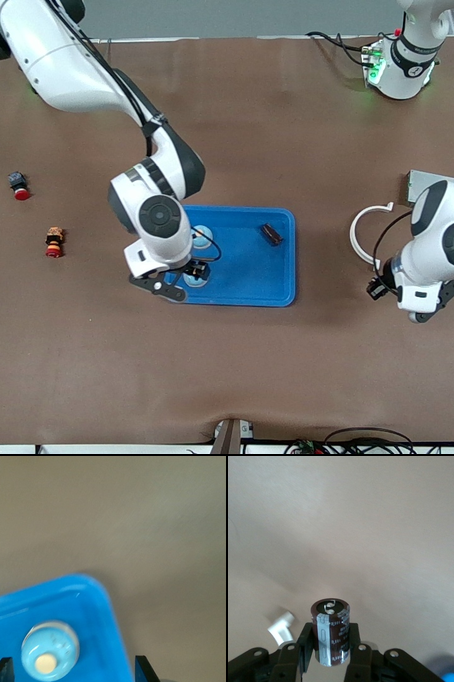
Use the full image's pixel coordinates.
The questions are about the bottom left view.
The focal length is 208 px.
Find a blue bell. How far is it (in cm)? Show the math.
Location: (49, 652)
Edges: (50, 621), (50, 681)
Span in pixels = 681 - 621 = 60 px
Real span: about 6.2 cm
Depth = focal length * real span / span in pixels = 208 * 6.2 / 60 = 21.5 cm
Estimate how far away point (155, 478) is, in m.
0.233
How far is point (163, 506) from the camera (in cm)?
23.6
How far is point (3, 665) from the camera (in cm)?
13.4
